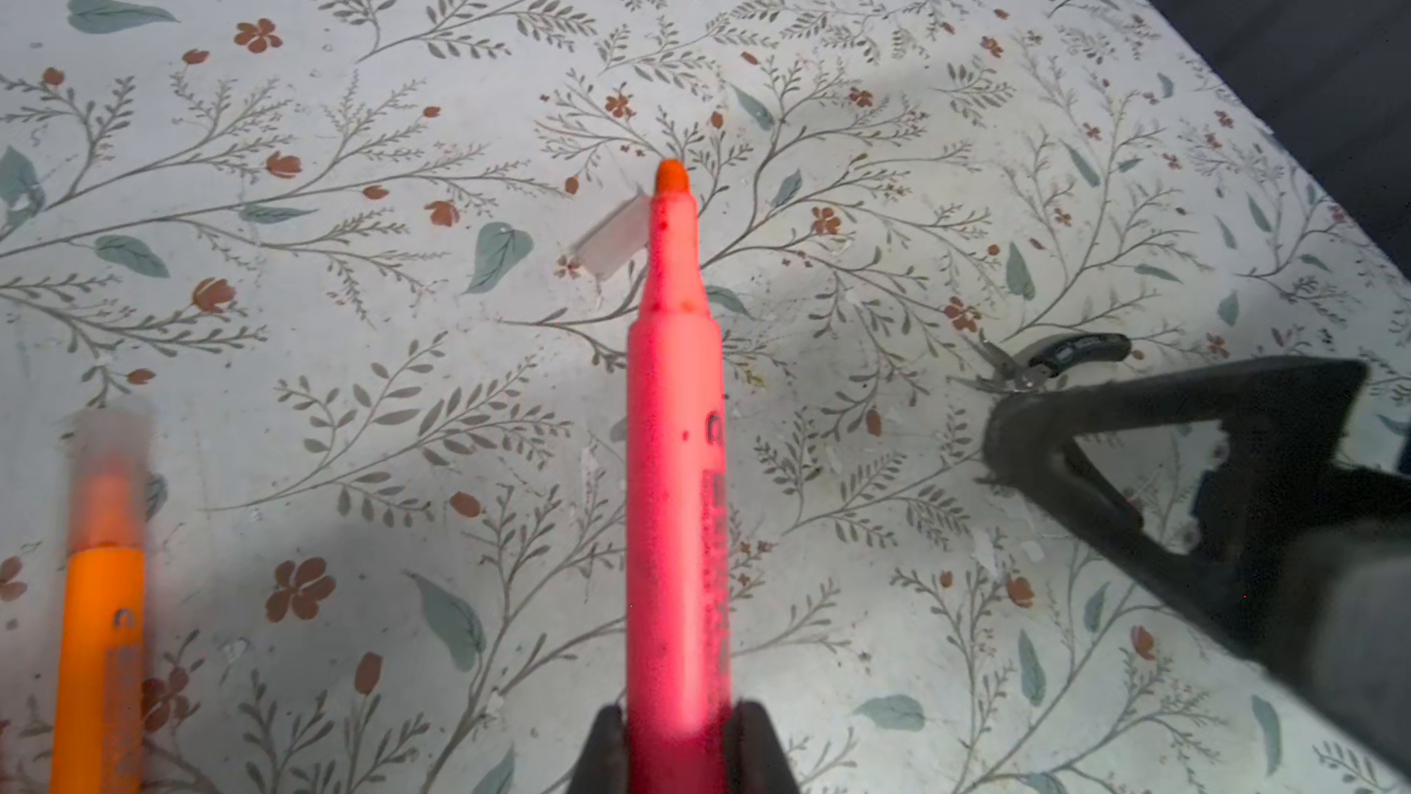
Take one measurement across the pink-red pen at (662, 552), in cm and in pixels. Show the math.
Actual span ≈ 1.3 cm
Edges: (627, 552), (725, 552)
Span in the image = 725 - 627 = 98 px
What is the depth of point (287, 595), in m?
0.175
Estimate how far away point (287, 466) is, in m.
0.188
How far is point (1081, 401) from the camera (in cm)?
14.5
